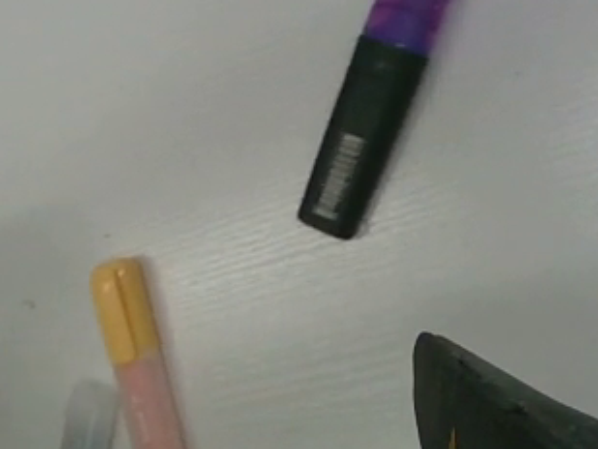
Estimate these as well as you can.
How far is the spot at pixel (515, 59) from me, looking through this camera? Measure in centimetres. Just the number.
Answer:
27.7
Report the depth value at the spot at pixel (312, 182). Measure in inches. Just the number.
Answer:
11.5
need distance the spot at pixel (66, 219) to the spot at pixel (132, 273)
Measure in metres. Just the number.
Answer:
0.049
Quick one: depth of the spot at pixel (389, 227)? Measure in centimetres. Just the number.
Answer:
29.4
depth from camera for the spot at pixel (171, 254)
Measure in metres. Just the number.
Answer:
0.329
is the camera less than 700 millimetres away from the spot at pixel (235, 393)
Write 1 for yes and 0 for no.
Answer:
1
